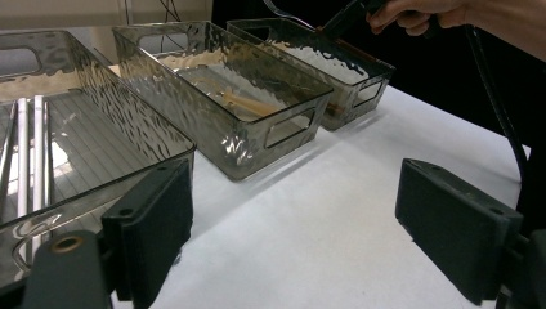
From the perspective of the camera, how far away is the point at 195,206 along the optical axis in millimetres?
262

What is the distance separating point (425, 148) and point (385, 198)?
0.532ft

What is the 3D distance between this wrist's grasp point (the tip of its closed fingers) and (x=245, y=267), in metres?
0.144

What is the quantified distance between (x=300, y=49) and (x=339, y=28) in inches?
7.31

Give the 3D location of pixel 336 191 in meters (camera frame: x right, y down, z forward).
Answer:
(0.074, 0.042, 0.315)

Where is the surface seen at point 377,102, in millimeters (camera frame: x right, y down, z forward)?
(188, -91, 491)

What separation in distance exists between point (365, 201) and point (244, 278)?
163 mm

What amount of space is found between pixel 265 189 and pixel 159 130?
0.121m

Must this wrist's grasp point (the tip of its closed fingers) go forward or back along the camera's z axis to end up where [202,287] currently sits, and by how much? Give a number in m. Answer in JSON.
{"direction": "forward", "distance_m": 0.093}

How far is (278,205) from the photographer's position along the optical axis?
282 mm

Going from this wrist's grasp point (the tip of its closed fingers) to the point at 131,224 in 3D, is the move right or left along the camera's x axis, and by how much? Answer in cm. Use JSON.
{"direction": "left", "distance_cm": 4.2}

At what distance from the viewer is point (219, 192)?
0.280m

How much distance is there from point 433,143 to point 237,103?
0.317 metres

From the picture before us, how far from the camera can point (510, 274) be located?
0.210ft

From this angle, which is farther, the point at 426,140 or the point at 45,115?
the point at 426,140

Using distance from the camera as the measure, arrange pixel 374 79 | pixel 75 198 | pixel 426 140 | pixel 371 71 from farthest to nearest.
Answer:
1. pixel 371 71
2. pixel 426 140
3. pixel 374 79
4. pixel 75 198

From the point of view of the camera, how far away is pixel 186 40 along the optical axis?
0.452m

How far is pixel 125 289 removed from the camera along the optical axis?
0.221 ft

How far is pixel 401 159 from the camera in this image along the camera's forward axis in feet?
1.284

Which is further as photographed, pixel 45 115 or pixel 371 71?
pixel 371 71

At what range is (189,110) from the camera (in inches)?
11.80

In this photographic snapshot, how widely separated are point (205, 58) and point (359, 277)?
1.354ft

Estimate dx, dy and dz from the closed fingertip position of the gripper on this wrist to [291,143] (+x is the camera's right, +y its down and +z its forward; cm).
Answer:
(1.4, -1.9, 22.6)

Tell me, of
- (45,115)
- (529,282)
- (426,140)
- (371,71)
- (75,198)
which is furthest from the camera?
(371,71)

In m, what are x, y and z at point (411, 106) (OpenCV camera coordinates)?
(0.276, -0.094, 0.547)

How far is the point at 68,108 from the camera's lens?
0.333 m
